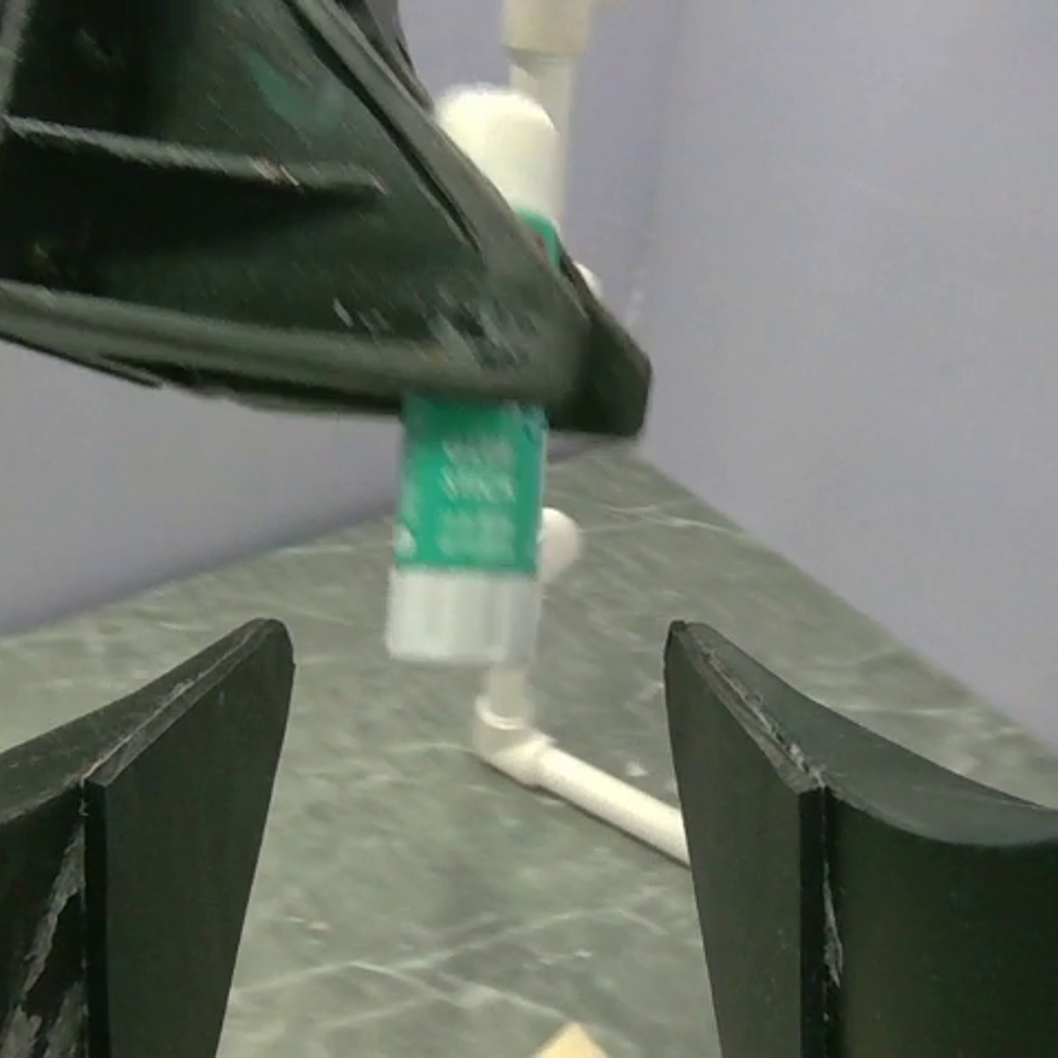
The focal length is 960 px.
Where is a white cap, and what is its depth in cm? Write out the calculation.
Position in the image: (494, 122)
Endpoints: (464, 88), (559, 192)
Size in the image = sqrt((559 - 464)^2 + (192 - 88)^2) = 141 px
Real size: about 1.8 cm
Depth = focal length * real size / size in the image = 960 * 1.8 / 141 = 12.3 cm
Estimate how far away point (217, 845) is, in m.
0.113
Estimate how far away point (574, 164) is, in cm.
78.9
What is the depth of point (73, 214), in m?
0.129
